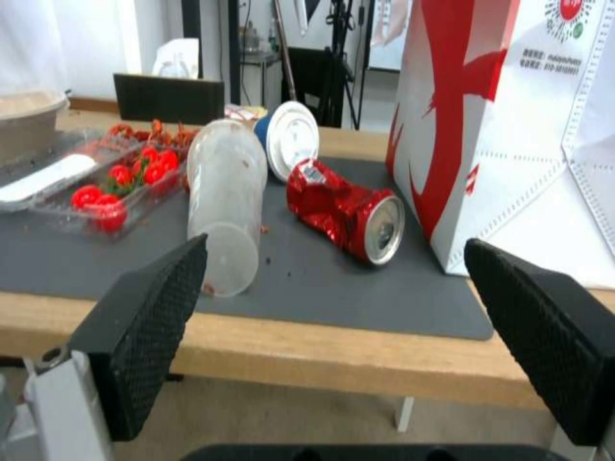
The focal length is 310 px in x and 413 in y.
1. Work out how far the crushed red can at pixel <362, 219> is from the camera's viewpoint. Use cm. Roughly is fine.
30 centimeters
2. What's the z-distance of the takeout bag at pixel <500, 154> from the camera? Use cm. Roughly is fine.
28 centimeters
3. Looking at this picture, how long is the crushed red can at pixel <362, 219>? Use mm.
141 millimeters
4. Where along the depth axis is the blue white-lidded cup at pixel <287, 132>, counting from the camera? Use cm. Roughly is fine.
47 centimeters
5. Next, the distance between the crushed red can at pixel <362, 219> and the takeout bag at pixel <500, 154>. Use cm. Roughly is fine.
13 centimeters
